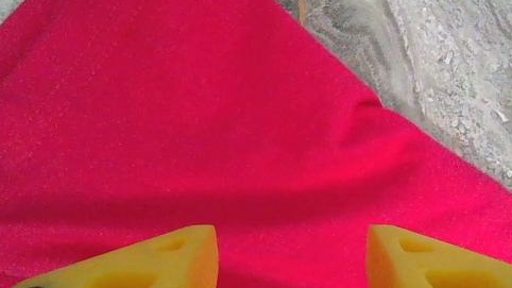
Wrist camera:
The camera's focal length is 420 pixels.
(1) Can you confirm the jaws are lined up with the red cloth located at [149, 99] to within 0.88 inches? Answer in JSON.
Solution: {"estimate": false}
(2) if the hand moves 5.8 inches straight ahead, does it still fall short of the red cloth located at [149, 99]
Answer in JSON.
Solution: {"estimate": false}
